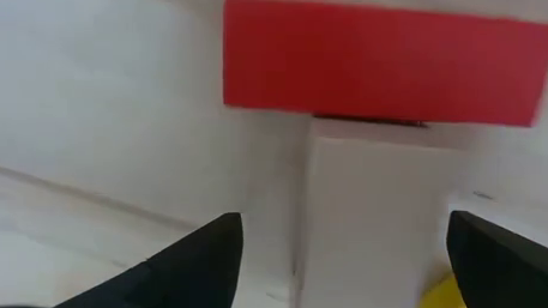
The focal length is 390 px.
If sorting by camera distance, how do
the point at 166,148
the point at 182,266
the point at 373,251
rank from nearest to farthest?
the point at 182,266, the point at 373,251, the point at 166,148

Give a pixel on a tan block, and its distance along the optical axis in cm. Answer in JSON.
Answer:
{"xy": [367, 233], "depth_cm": 9.5}

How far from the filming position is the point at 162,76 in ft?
0.367

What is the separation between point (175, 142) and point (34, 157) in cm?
4.1

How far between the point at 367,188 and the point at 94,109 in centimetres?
7.9

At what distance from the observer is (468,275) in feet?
0.298

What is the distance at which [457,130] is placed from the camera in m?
0.117

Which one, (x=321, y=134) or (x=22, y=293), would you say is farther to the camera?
(x=22, y=293)

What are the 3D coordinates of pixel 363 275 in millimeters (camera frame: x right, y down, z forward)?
(23, 31, 99)

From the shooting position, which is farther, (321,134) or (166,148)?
(166,148)

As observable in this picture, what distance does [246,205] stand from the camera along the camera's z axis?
12.5 cm

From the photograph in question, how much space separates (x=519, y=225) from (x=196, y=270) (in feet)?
0.369

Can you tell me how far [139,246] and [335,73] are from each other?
8.5 cm

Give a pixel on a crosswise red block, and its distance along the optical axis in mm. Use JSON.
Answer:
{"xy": [389, 60], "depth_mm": 89}

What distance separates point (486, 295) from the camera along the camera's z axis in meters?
0.083

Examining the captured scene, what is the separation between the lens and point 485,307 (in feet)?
0.274

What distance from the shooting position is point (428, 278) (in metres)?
0.134

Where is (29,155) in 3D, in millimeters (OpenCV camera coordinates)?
(-71, 0, 119)

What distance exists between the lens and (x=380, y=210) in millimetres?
93
